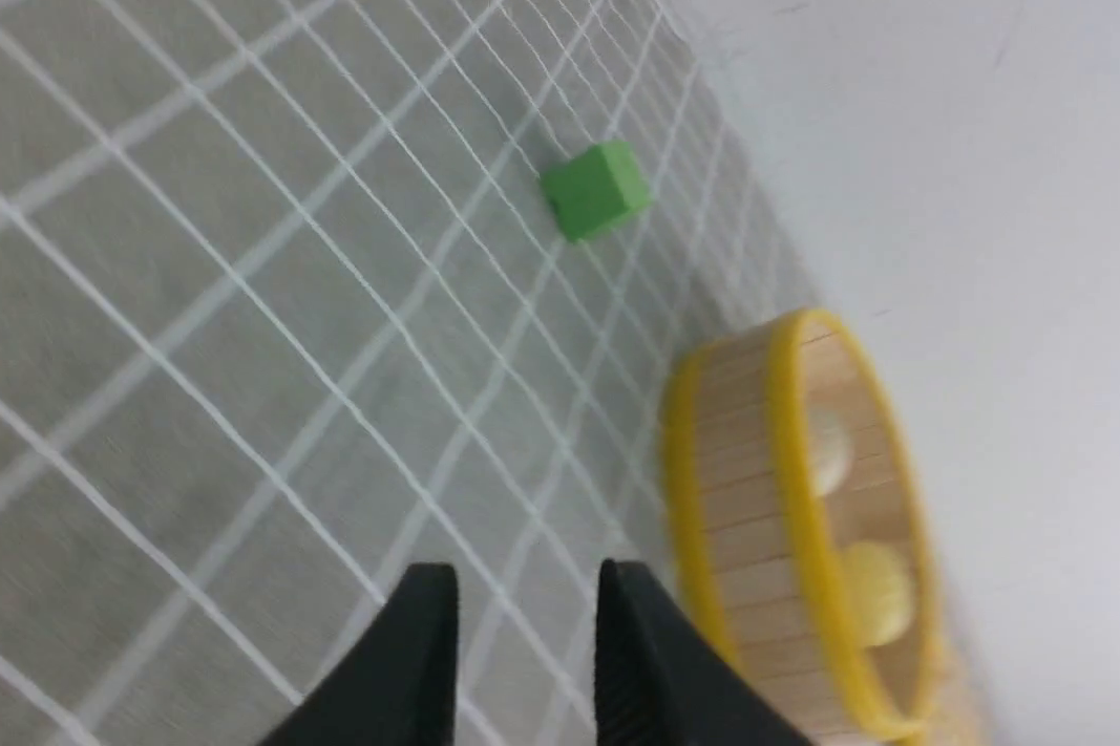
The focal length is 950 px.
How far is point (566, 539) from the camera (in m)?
0.35
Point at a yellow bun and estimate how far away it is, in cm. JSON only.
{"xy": [879, 579], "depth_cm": 49.6}
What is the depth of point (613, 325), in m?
0.45
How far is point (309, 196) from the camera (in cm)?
29.6
